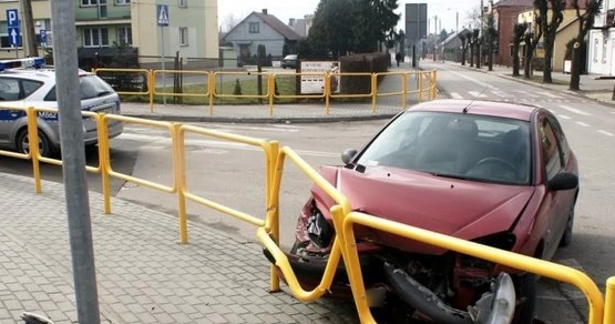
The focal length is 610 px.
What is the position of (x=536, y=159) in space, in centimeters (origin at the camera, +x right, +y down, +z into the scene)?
(188, -2, 485)

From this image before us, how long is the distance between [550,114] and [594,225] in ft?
4.99

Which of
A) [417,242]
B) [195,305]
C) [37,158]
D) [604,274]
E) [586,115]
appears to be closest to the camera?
[417,242]

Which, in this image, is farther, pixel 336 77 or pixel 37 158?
pixel 336 77

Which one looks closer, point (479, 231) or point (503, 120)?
point (479, 231)

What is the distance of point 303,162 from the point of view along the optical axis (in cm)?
431

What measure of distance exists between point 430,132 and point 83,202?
11.2 ft

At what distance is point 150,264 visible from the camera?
5206 mm

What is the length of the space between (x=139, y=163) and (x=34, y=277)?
594 centimetres

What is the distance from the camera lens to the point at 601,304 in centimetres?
210

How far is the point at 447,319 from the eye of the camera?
352 cm

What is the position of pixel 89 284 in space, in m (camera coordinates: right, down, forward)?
(-0.98, 0.55, 2.84)

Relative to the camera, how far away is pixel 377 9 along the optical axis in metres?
66.6

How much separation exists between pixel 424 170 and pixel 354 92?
54.4ft

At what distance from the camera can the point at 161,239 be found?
19.6 feet

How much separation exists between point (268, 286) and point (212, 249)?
1.11m

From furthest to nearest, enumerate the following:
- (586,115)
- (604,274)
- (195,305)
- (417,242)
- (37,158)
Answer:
(586,115) → (37,158) → (604,274) → (195,305) → (417,242)

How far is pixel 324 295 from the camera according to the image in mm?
4218

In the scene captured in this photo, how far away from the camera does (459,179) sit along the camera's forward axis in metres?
4.65

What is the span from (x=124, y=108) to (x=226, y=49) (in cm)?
5462

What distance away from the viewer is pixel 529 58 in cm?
4156

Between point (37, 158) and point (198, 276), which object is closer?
point (198, 276)

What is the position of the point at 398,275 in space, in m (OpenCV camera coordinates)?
(0.55, 0.69, 3.68)
